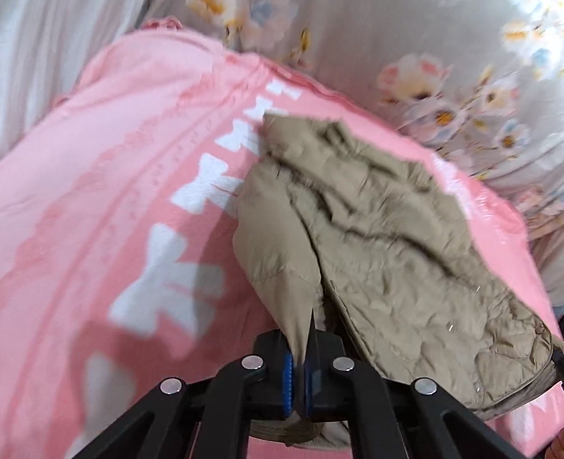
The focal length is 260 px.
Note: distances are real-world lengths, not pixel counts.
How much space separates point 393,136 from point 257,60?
1.466 ft

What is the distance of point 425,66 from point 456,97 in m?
0.15

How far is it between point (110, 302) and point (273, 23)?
27.47 inches

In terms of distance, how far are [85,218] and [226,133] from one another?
0.27 m

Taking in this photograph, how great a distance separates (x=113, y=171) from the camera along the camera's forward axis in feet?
0.93

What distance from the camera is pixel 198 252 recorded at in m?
0.26

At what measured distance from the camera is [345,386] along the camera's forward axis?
0.07 m

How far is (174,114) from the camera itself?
416 mm

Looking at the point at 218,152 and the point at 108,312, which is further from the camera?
the point at 218,152

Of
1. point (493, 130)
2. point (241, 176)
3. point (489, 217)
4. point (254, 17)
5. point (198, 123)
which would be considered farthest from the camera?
point (489, 217)

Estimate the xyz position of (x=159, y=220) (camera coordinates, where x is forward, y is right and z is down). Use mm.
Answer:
(264, -132, -11)

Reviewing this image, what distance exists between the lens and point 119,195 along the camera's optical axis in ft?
0.86

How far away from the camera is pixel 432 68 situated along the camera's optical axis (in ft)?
1.70

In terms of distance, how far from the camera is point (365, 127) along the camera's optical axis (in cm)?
66.0

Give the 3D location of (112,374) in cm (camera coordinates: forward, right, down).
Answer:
(15.1, -13.5, 10.9)

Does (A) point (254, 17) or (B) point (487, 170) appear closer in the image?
(A) point (254, 17)

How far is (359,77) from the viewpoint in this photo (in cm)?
61.4
